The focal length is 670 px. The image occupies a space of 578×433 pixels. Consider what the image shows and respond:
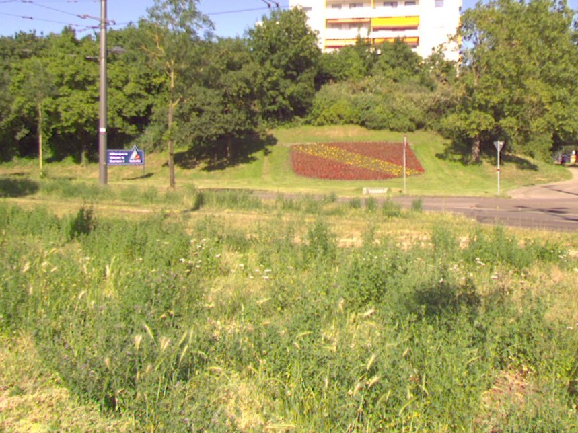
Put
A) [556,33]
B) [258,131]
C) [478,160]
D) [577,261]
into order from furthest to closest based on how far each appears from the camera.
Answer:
[556,33]
[258,131]
[478,160]
[577,261]

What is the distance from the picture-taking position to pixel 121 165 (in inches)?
1812

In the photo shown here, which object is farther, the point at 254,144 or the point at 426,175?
the point at 254,144

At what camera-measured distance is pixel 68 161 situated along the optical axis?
198 feet

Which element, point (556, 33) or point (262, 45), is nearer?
point (262, 45)

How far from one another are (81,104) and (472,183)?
3049 cm

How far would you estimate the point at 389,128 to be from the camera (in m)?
52.3

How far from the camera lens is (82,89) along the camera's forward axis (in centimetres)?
5630

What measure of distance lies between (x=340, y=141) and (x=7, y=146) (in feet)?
135

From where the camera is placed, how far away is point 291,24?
51.3 metres

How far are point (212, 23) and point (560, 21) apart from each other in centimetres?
5758

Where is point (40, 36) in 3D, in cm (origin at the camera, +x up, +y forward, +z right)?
(1708, 6542, -2409)

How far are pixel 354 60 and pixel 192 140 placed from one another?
16397 mm

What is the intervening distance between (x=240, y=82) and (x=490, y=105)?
652 inches

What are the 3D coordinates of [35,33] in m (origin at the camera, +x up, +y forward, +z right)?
(16.82, 63.50, -23.89)

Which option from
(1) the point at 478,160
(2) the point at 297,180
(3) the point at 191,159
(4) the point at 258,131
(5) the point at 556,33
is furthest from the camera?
(5) the point at 556,33

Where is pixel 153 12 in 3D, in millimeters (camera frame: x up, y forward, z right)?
(7300, 24417, -4990)

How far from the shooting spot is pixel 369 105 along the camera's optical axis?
2074 inches

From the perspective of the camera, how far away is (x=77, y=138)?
65.2m

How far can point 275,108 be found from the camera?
52.7 meters

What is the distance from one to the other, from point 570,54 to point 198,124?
1763 inches

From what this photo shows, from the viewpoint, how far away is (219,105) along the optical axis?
43.6 meters

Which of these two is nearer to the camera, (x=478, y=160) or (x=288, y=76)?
(x=478, y=160)
